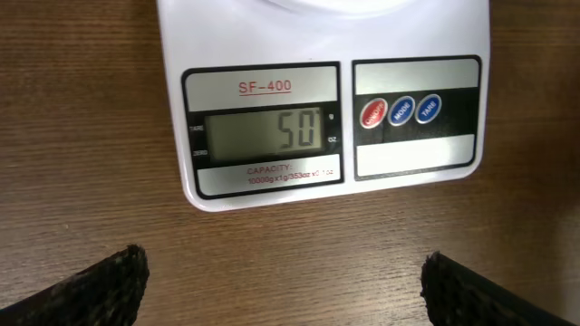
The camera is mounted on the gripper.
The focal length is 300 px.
jaw tips to the display located at <283, 131> forward along the tool axis (cm): 5.4
TCP correction for the display located at <283, 131> (cm): 0.3 to the left; 2.7 up
